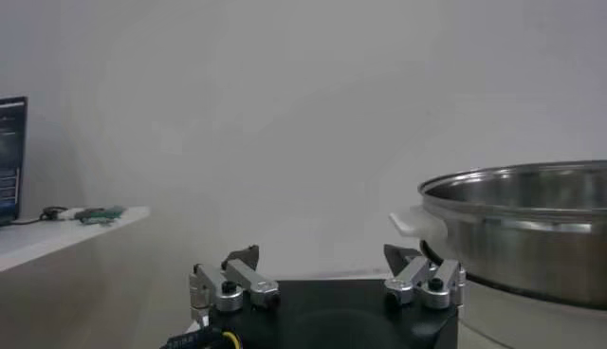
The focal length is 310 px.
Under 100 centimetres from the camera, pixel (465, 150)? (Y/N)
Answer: Y
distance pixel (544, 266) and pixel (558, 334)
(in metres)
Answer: About 0.060 metres, straight-line.
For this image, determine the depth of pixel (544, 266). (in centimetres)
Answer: Estimated at 24.3 centimetres.
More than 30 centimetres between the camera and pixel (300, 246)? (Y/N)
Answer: Y
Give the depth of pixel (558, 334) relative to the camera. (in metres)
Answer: It's 0.251 metres away.
